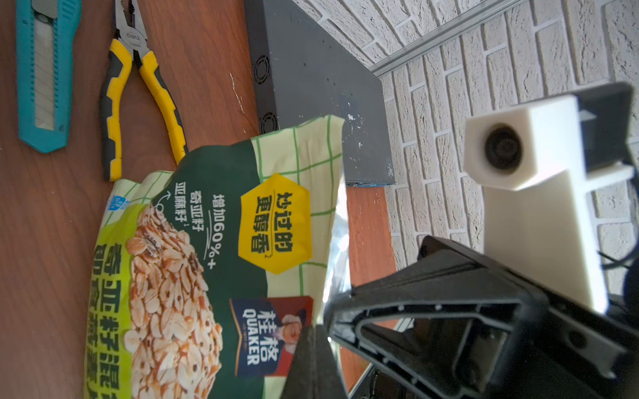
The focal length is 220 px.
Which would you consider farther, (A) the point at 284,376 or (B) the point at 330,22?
(B) the point at 330,22

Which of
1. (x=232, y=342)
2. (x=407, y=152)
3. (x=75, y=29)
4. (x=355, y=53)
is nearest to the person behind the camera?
(x=232, y=342)

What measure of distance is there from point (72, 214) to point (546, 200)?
1.035ft

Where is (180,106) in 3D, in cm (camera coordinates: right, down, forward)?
(-15.7, -10.9, 26.2)

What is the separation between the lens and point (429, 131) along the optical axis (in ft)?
2.146

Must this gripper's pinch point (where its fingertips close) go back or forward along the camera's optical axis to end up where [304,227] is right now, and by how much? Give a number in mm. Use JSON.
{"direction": "forward", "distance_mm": 22}

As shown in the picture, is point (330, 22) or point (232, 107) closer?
point (232, 107)

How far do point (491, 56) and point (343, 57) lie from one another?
0.381 metres

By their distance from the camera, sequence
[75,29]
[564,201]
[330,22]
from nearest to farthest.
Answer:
[564,201] < [75,29] < [330,22]

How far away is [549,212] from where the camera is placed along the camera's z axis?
9.8cm

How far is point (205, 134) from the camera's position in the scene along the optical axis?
28.1cm

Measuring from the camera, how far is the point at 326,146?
0.110 m

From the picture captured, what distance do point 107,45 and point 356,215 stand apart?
473 mm

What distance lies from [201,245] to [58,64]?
0.659ft

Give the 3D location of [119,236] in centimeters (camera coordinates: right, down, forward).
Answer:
(-13.0, 1.9, 14.9)

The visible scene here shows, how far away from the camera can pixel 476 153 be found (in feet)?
0.365

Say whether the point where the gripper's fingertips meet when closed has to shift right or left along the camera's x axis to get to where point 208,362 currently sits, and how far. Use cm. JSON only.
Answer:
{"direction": "left", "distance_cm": 5.6}

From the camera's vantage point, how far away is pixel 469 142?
11.4 centimetres

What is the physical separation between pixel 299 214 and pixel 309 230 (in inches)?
0.40

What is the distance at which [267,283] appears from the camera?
0.118m

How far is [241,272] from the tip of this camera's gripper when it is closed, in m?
0.051

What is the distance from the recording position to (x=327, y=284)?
107mm

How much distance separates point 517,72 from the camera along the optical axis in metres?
0.533

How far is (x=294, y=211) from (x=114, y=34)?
0.265m

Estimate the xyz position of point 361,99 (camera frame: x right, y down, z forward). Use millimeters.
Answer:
(114, -242, 542)

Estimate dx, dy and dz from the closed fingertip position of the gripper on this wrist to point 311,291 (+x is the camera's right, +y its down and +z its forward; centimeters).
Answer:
(-0.2, -1.0, 1.6)

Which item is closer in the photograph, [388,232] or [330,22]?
[330,22]
